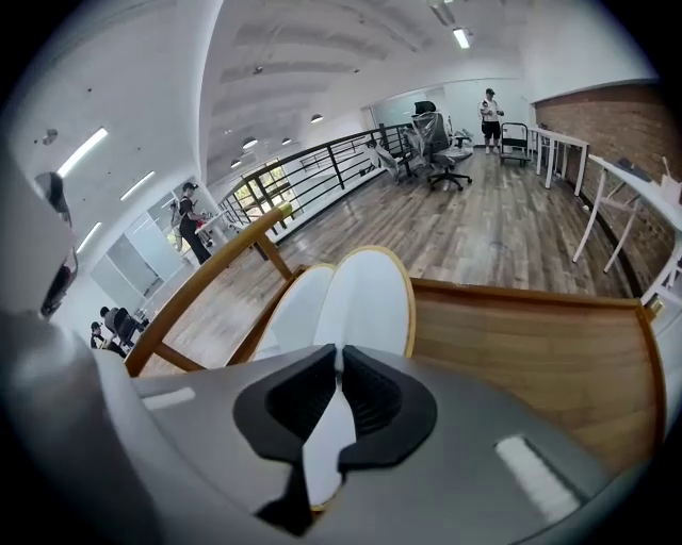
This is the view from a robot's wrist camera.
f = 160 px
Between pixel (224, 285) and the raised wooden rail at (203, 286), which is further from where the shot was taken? Pixel (224, 285) sits farther back.
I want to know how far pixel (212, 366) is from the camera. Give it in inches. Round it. I'd say 40 in.
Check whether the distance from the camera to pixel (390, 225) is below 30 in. no
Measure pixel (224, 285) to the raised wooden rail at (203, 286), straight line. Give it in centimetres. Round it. Looks like 231 cm.
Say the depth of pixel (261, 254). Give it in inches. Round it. 79 in.
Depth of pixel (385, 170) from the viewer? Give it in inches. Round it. I'd say 137 in.
